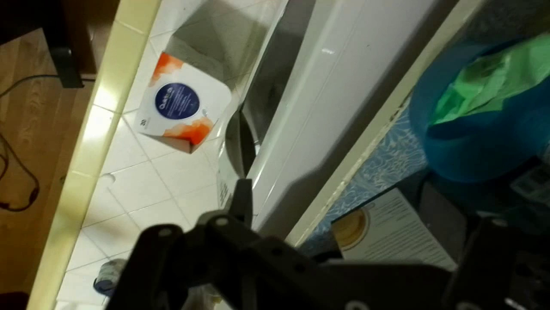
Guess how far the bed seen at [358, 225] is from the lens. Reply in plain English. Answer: I don't see any bed in this image.
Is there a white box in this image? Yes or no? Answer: yes
